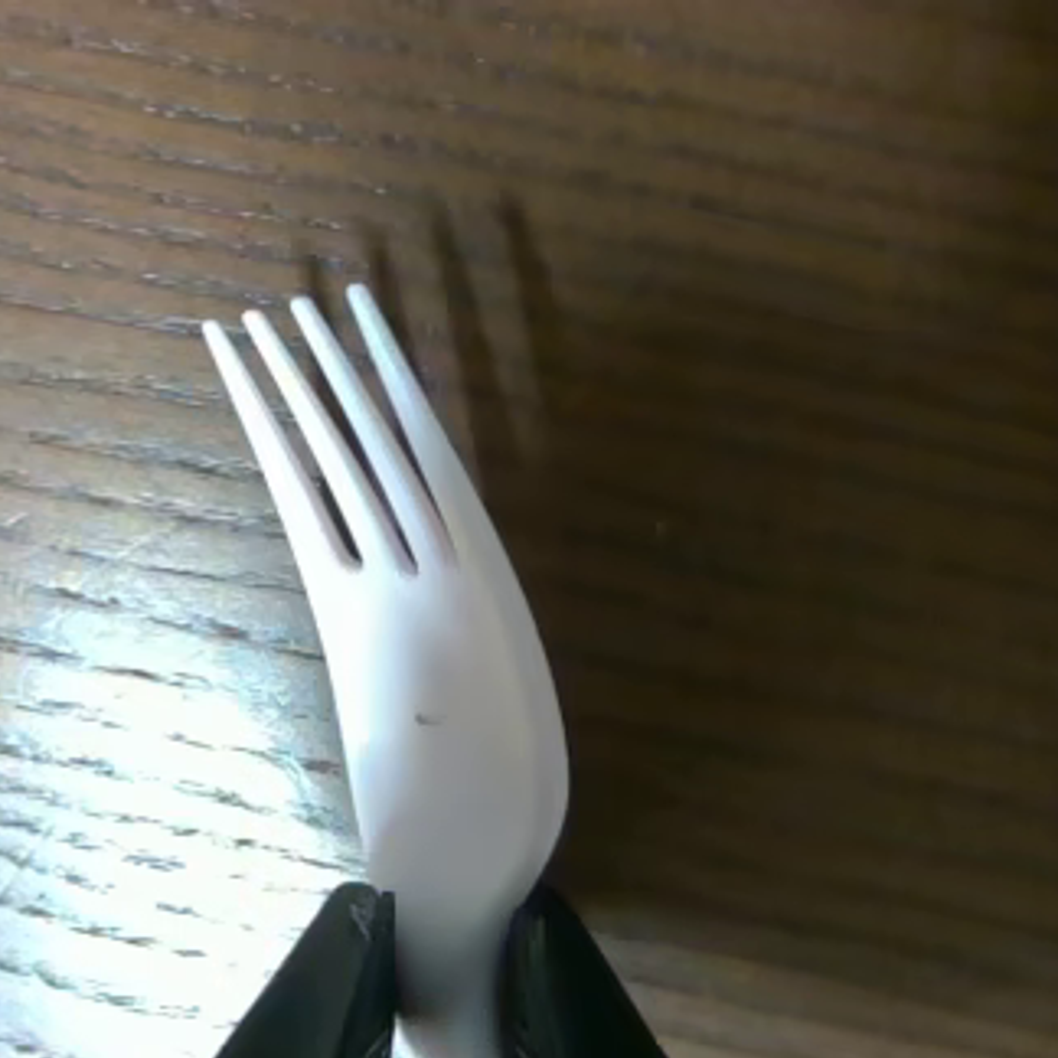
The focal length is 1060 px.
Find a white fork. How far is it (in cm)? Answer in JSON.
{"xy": [452, 723], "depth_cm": 10.0}
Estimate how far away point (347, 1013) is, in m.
0.069
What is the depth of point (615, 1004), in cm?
7.0
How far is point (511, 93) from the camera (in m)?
0.089
